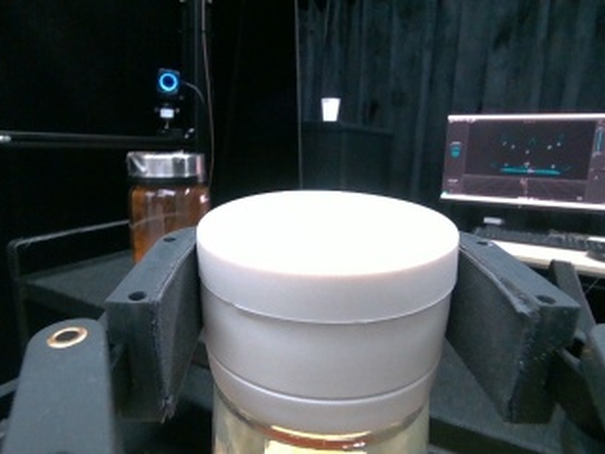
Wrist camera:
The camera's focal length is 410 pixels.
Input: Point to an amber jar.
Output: (167, 201)
